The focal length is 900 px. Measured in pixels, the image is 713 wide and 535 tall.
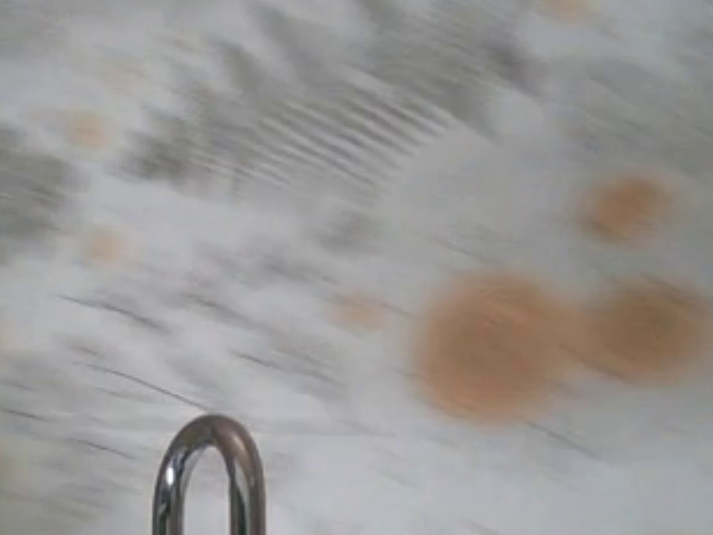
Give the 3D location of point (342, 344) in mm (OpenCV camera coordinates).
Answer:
(-5, 25, 287)

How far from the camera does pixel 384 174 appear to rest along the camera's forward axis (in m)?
0.31

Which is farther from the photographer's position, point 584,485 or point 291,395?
point 291,395

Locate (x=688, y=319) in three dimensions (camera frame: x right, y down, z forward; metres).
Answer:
(0.089, 0.015, 0.258)

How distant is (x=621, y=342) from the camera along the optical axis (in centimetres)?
26.1

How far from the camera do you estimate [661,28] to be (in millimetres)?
298

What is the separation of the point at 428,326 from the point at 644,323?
0.06 m

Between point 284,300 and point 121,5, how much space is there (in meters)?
0.17

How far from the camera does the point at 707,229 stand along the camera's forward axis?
26.6cm

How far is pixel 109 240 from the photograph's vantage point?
33.7 centimetres

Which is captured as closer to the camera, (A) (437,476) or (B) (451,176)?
(A) (437,476)

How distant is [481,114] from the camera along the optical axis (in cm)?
30.7

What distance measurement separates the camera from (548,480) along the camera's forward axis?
9.86 inches

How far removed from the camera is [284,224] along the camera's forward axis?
314mm

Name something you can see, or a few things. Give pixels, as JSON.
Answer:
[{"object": "small metal shackle", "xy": [211, 427]}]

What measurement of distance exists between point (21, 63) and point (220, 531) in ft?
0.79

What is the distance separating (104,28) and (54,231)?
97 millimetres

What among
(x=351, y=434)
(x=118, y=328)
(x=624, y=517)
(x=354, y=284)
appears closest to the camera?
(x=624, y=517)
